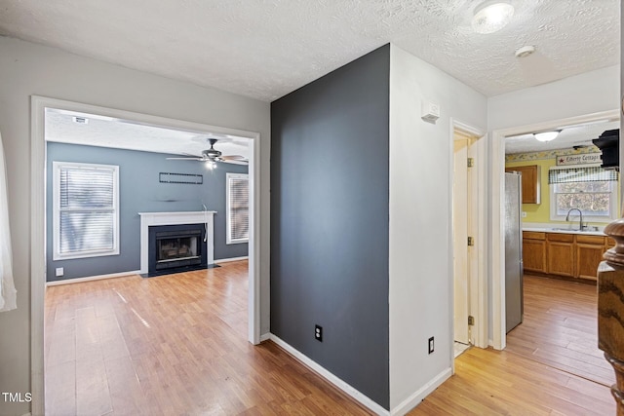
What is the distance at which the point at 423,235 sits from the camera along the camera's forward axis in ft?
7.33

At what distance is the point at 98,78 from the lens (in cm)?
219

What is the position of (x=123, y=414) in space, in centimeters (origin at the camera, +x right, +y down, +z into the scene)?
(-130, 142, 205)

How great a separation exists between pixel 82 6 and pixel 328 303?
2.48 metres

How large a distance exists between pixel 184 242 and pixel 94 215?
1726 millimetres

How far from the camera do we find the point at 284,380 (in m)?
2.43

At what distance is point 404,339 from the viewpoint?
2.08 meters

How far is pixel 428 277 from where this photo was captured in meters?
2.29

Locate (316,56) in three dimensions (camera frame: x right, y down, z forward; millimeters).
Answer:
(32, -1100, 2162)

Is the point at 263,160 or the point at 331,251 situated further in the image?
the point at 263,160

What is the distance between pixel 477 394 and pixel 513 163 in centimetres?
558

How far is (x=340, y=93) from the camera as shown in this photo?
2326mm

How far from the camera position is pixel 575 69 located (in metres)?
2.34

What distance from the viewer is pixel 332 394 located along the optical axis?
224cm

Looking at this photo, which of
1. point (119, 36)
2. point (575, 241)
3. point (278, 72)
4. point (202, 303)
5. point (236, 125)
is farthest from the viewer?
point (575, 241)

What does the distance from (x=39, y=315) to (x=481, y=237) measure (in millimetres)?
3603

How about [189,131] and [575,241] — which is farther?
[575,241]

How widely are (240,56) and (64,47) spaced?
1.16 meters

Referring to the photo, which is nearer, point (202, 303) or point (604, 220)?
point (202, 303)

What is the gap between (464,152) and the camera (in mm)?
2996

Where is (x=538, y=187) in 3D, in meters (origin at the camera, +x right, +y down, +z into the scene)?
(4.55, -0.41, 5.96)

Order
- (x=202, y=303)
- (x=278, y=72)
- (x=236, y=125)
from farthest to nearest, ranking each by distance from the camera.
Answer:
1. (x=202, y=303)
2. (x=236, y=125)
3. (x=278, y=72)

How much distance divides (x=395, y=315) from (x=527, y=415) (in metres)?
1.12
